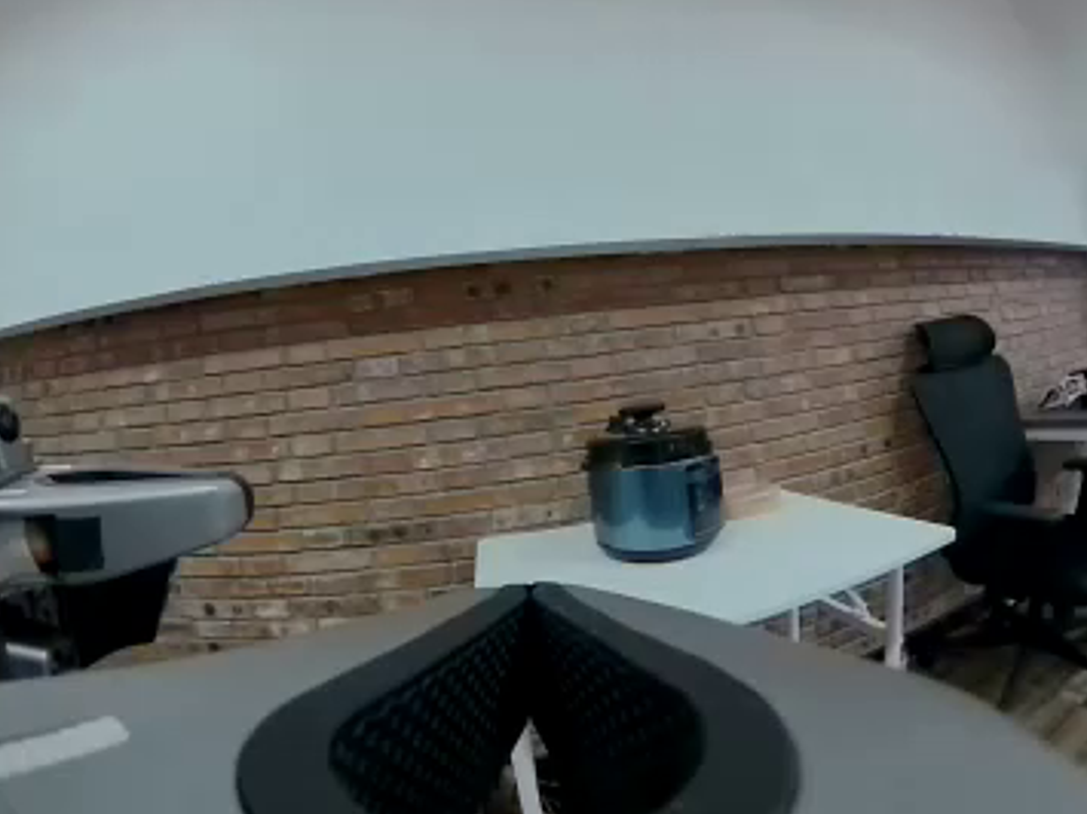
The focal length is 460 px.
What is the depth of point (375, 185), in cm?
103.7
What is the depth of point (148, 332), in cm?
108.1
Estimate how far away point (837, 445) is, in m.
1.225
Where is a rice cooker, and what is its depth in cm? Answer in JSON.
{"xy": [650, 485], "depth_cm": 77.6}
